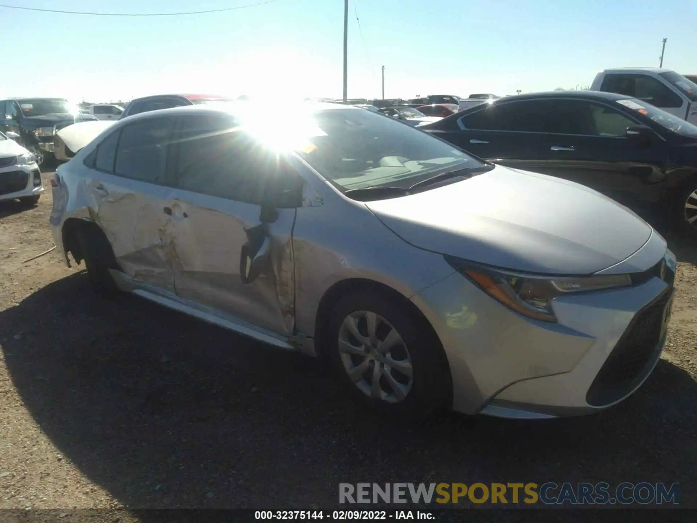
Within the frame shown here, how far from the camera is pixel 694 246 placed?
5.50 metres

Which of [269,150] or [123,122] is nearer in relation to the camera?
[269,150]

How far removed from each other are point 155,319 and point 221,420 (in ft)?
5.30

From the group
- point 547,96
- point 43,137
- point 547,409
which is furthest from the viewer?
point 43,137

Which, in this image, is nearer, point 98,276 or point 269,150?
point 269,150

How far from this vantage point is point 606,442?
2.63 meters

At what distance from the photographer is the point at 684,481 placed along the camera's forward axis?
7.76 feet

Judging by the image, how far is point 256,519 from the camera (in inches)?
89.8

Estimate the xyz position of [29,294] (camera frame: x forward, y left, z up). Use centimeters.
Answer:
(492, 283, -29)

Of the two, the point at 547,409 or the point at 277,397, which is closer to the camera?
the point at 547,409

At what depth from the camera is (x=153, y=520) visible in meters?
2.29

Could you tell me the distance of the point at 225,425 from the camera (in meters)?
2.90

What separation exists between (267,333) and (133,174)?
1724 millimetres

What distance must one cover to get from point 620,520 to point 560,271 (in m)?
1.01

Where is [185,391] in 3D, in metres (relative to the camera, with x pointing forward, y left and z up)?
(3.25, 0.95, -0.76)

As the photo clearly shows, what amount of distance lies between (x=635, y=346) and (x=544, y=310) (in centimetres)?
53

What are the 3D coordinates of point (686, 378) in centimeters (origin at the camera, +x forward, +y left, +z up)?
(312, -190, -66)

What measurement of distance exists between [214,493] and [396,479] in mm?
796

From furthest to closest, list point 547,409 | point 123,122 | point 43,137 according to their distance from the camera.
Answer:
point 43,137, point 123,122, point 547,409

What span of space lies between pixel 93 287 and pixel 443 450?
3.32 metres

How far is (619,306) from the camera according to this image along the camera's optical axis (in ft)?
7.57

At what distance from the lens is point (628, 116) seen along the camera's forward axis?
5.83 meters

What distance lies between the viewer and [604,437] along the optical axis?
2670mm
